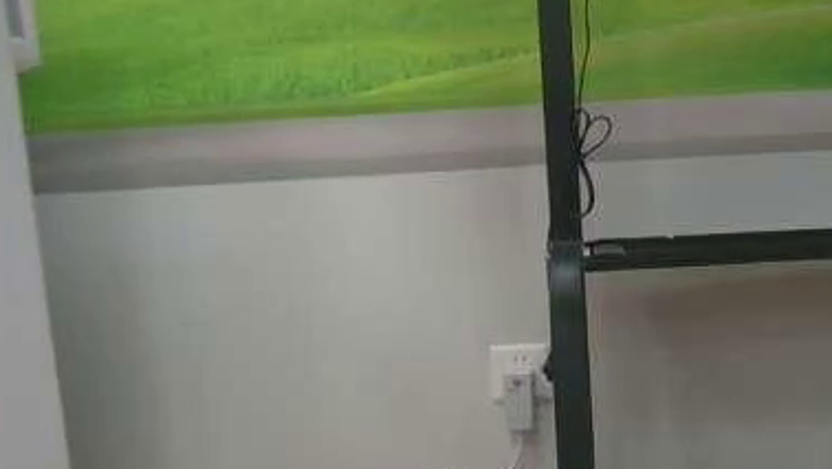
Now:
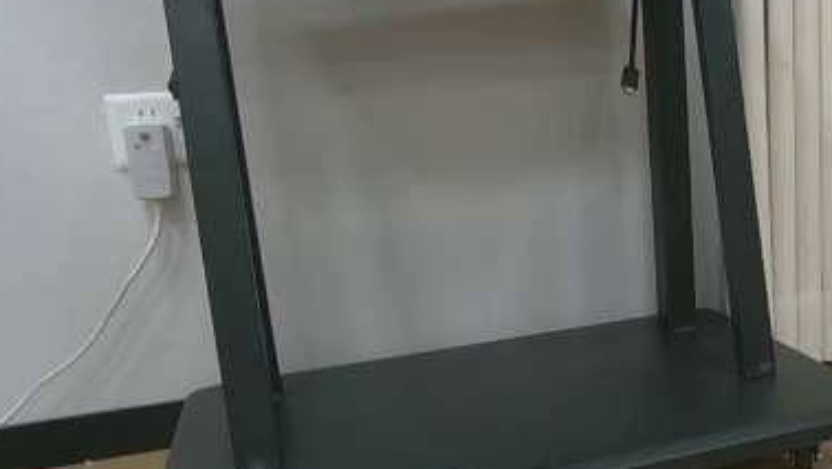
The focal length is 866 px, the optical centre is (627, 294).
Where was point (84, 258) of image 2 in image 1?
[465, 468]
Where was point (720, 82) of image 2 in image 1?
out of view
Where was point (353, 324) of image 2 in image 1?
out of view
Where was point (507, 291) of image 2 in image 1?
out of view
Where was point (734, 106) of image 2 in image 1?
out of view
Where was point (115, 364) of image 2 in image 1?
out of view
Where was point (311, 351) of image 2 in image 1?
out of view
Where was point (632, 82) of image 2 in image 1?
out of view
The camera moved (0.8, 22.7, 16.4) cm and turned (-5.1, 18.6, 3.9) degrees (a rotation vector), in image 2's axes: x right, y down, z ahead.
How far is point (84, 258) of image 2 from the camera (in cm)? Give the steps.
In image 1: (465, 468)
Lens distortion: small
With the camera's turn undone = (465, 468) rotated by (5.1, -18.6, -3.9) degrees = (160, 427)
Shift in y = 427 - 258 = 169 px
Pixels from centre = 427 - 294 = 133 px
Depth = (focal length * move down - pixels from centre * move ahead) / shift = (866 * 22.7 - 133 * 16.4) / 169 = (19658.2 - 2181.2) / 169 = 17477 / 169 = 103.4 cm
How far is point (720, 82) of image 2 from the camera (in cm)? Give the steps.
In image 1: out of view, so can't triangulate
Estimated depth ~ 95.2 cm
